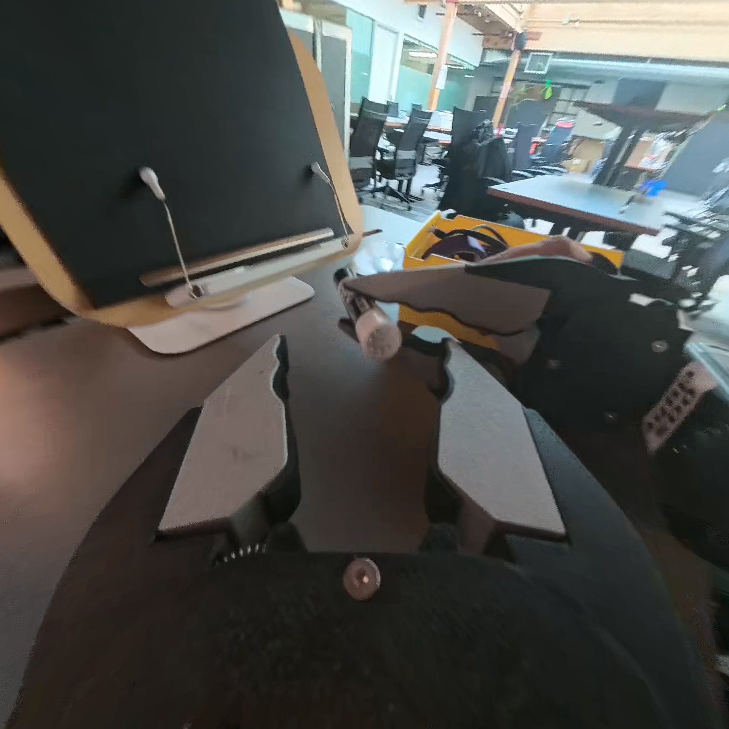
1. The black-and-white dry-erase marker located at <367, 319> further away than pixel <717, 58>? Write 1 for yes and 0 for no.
0
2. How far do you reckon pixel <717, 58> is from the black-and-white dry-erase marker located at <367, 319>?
7.107 m
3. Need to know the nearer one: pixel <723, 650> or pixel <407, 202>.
pixel <723, 650>
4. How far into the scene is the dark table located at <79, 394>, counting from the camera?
0.267 m
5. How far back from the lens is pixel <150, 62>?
0.236 m
